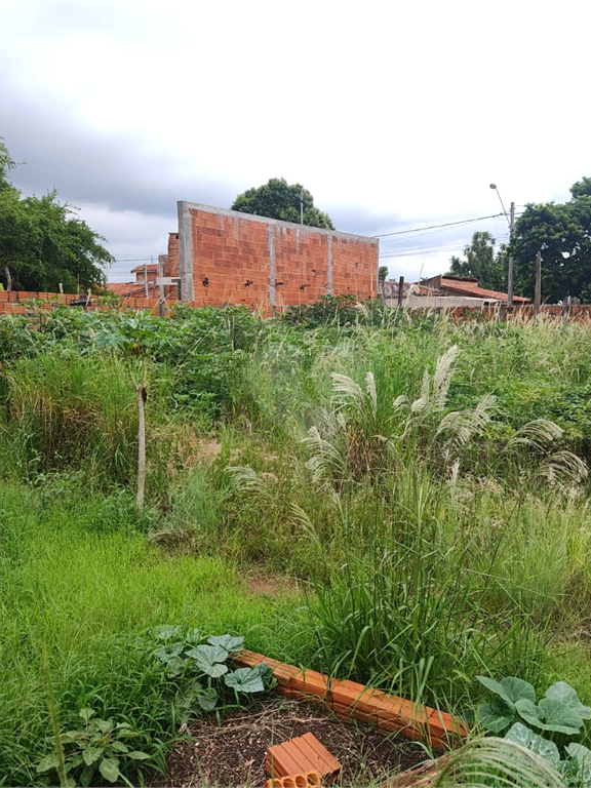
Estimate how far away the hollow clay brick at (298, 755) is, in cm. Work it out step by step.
Endpoints: (266, 755), (341, 766)
Real size ≈ 20.0 cm
Size in pixels = √((341 − 266)² + (766 − 755)²) = 76 px
Focal length ≈ 570 px
Depth = focal length × real size ÷ size in pixels = 570 × 20.0 ÷ 76 = 150.0 cm
